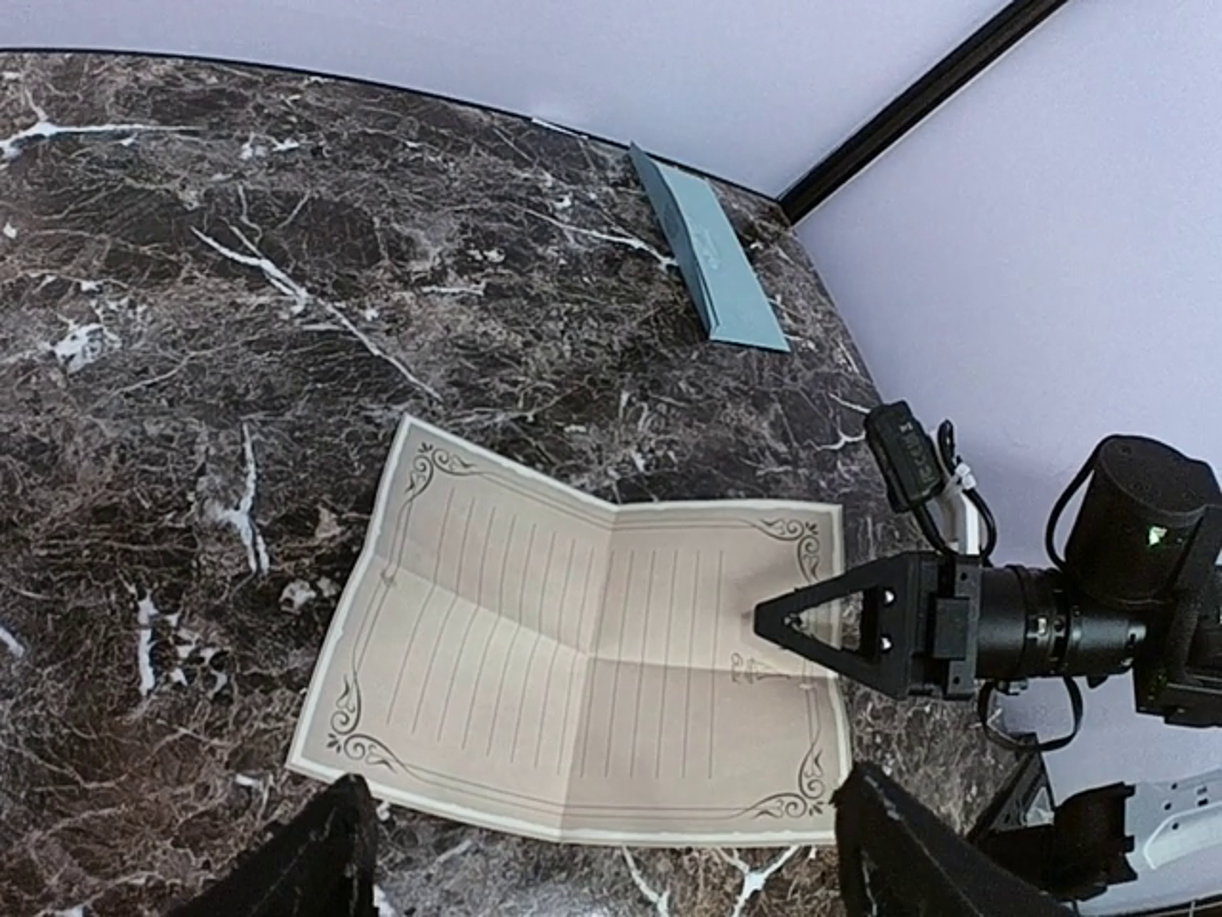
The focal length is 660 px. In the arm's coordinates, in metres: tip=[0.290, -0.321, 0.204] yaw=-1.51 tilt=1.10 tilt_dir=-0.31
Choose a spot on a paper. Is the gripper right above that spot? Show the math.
Paper: at (545, 667)
Going straight down, the gripper lands at: (334, 805)
Offset right in the picture ≈ 0.096 m
Offset up in the picture ≈ 0.076 m
Picture right, in the arm's axes = (cos(yaw), sin(yaw)) = (cos(-1.51), sin(-1.51)) = (0.061, -0.998)
Picture up, in the arm's axes = (-sin(yaw), cos(yaw)) = (0.998, 0.061)
Move = offset right * picture right + offset up * picture up = 0.096 * (0.061, -0.998) + 0.076 * (0.998, 0.061) = (0.082, -0.091) m
New position = tip + move = (0.290, -0.321) + (0.082, -0.091) = (0.372, -0.412) m
Length of the move = sqrt(0.082^2 + (-0.091)^2) = 0.122 m
Lined up (within 0.02 m)? 0.122 >= 0.02, so no
